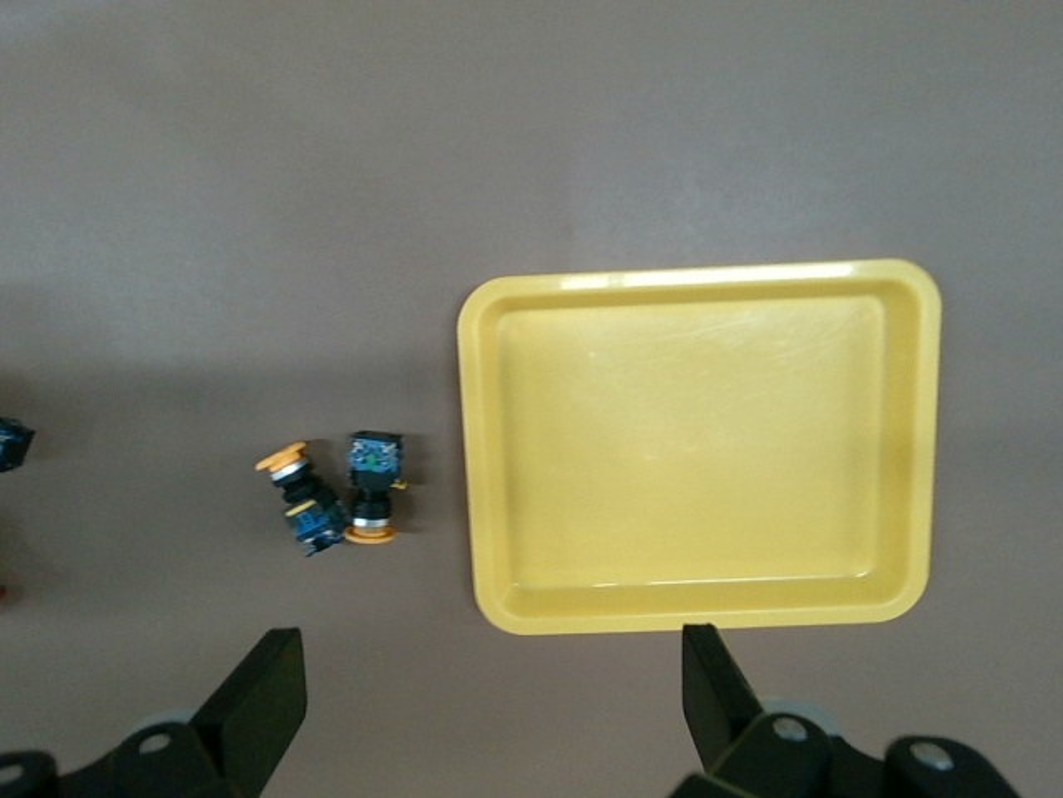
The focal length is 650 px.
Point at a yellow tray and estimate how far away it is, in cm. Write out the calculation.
Position in the image: (700, 444)
Edges: (467, 459), (934, 438)
Size in pixels = sqrt((934 - 467)**2 + (459 - 438)**2) = 467 px
Real size ~ 33.2 cm
Depth = focal length * real size / size in pixels = 650 * 33.2 / 467 = 46.2 cm
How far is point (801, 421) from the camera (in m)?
0.478
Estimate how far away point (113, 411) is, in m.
0.493
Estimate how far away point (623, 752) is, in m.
0.521
